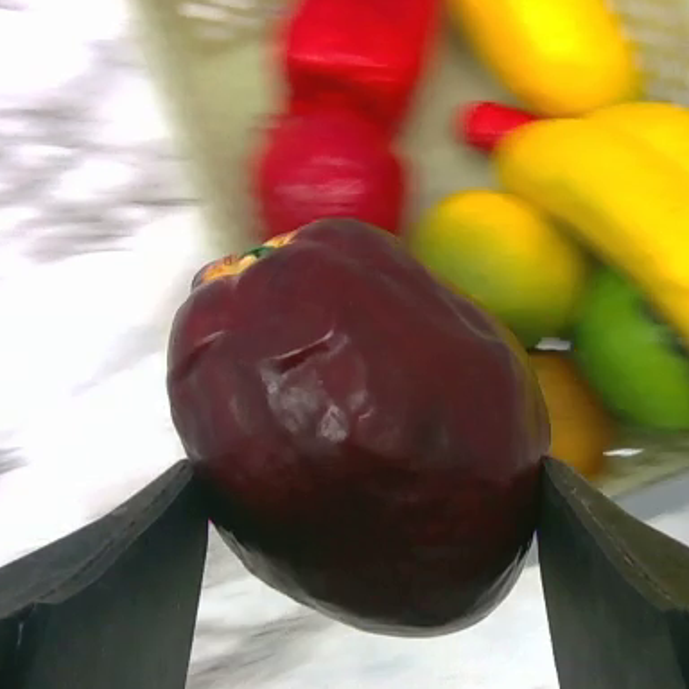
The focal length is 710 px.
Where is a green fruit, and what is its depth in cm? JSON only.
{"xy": [636, 352], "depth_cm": 26.1}
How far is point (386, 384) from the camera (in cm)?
11.4
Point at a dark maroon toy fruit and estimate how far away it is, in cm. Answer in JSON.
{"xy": [359, 420], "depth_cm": 11.2}
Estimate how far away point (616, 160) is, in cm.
23.8
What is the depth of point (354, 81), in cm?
28.8
